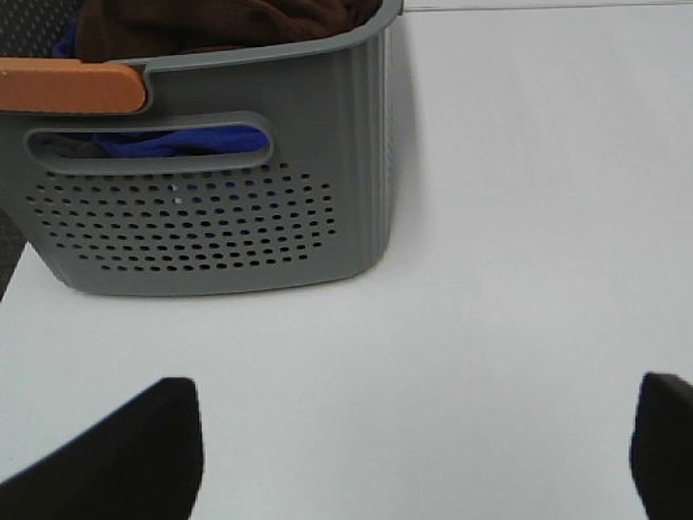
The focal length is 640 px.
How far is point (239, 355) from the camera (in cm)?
41.4
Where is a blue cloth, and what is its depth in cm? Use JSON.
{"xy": [182, 140], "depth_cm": 35.0}
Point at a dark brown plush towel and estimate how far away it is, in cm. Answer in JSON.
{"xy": [215, 8], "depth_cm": 43.7}
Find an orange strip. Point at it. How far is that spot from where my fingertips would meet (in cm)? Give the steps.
Where the fingertips would meet: pixel (416, 421), depth ≈ 12.1 cm
Orange strip: pixel (67, 88), depth ≈ 29.5 cm
Forward = object depth − fingertip depth = 29.5 − 12.1 = 17.4 cm
Right of the fingertips ≈ -15.8 cm
Down from the fingertips ≈ -10.6 cm
Total distance = √(forward² + right² + down²) = √(17.4² + (-15.8)² + (-10.6)²) = 25.8 cm
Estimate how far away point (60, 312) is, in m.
0.438
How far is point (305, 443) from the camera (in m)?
0.375
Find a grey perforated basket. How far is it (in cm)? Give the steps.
Location: (210, 214)
Opposite edges: (33, 247), (387, 111)
Apparent span = √((387 − 33)² + (247 − 111)²) = 379 px
Actual span ≈ 23.4 cm
Depth = focal length × actual span ÷ apparent span = 640 × 23.4 ÷ 379 = 39.5 cm
